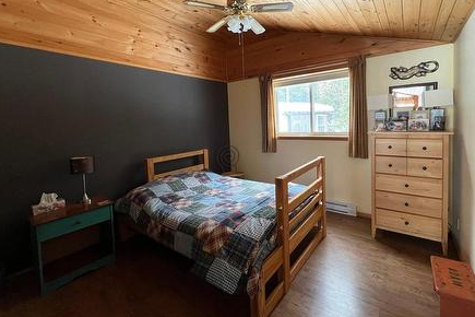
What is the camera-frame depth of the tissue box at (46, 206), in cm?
219.8
